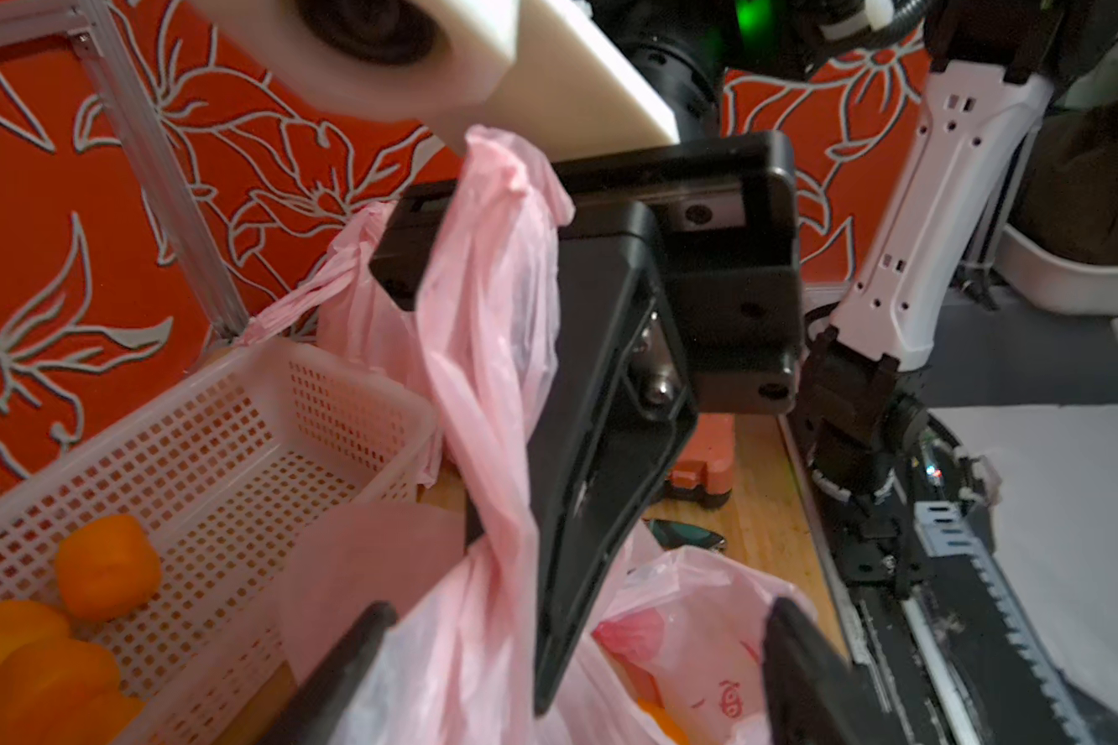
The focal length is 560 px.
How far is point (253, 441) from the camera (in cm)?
58.8
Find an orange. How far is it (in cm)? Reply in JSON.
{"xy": [109, 567], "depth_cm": 43.3}
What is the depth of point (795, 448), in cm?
54.7
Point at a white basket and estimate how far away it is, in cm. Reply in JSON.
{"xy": [282, 435], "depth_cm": 60.4}
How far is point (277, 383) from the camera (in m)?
0.589
